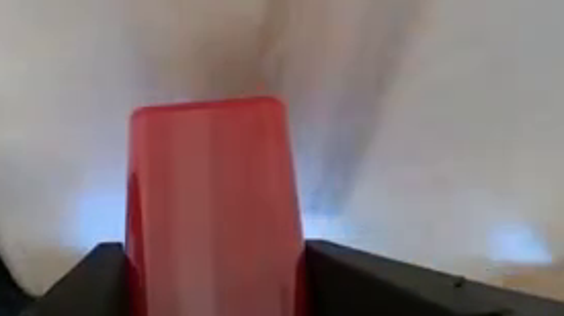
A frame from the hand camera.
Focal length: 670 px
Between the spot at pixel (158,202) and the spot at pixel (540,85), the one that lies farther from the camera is the spot at pixel (540,85).
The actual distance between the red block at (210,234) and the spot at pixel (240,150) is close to 15mm.
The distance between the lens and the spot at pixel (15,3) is 107mm.
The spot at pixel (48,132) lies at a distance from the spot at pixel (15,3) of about 38mm.
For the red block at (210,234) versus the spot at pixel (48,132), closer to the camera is the red block at (210,234).
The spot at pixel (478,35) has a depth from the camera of 120mm.
